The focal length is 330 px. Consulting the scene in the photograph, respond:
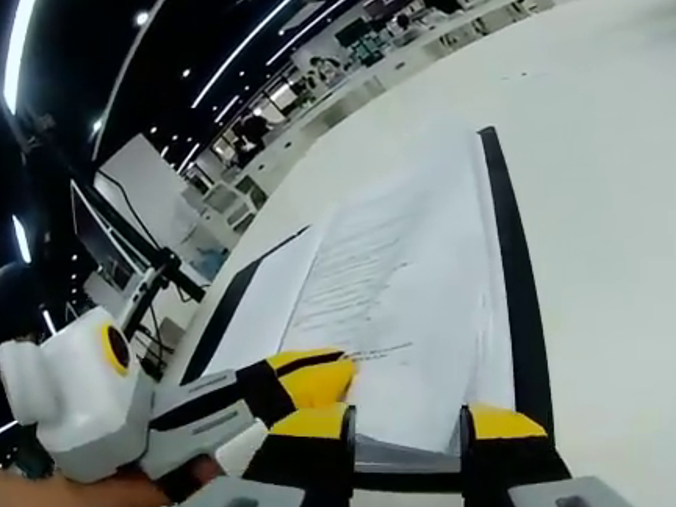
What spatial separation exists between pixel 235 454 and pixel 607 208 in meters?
0.231

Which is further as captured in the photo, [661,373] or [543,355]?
[543,355]

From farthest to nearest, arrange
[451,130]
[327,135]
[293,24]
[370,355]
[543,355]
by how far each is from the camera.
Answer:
1. [293,24]
2. [327,135]
3. [451,130]
4. [370,355]
5. [543,355]

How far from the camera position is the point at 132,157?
3.885 metres

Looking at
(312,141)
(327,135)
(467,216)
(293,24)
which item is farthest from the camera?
(293,24)

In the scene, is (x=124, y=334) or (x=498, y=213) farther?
(x=124, y=334)

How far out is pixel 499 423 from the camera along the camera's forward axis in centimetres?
8.2

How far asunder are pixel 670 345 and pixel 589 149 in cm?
16.1

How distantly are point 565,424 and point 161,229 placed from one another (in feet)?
14.664

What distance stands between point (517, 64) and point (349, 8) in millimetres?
6209

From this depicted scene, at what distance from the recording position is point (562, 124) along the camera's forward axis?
218mm

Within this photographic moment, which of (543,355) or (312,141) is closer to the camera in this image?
(543,355)

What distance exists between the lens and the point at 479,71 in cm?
49.9

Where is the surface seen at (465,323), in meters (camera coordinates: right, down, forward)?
(0.061, 0.034, 0.150)

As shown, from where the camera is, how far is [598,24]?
329 millimetres

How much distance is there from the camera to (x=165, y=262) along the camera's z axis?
2.229 ft

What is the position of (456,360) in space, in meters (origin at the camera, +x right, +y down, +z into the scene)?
(0.053, 0.049, 0.139)

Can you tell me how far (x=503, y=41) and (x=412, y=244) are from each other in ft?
2.208

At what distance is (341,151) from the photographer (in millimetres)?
708

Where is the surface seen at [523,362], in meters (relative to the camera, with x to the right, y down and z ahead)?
(0.079, 0.048, 0.122)

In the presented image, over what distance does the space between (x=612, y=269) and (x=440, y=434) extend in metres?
0.111

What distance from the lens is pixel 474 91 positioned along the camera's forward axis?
424 mm

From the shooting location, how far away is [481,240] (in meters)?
0.185
